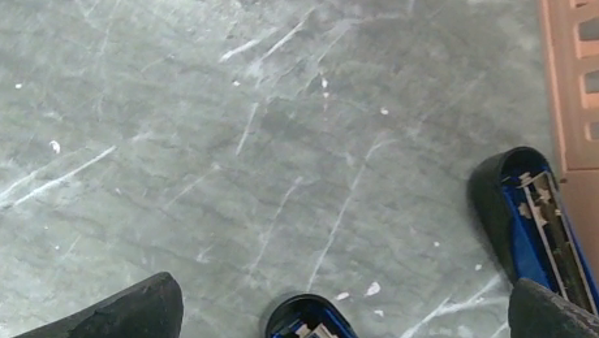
Does the spot at x=184, y=277 fall at a range of less than 30 cm from the camera?
(1) Yes
(2) No
=> 1
Does the spot at x=367, y=245 fall at a range of less than 12 cm from the camera?
(1) No
(2) Yes
=> 1
Does the spot at x=3, y=122 fall at a range of less than 10 cm from the camera?
(1) Yes
(2) No
=> 2
Does the spot at x=386, y=189 fall at a range of less than 16 cm from the camera?
(1) Yes
(2) No
=> 2
Does the spot at x=337, y=147 fall at a range of less than 10 cm from the camera?
(1) No
(2) Yes
=> 1
Does the spot at x=37, y=117 fall at a range of less than 8 cm from the camera?
(1) No
(2) Yes
=> 1
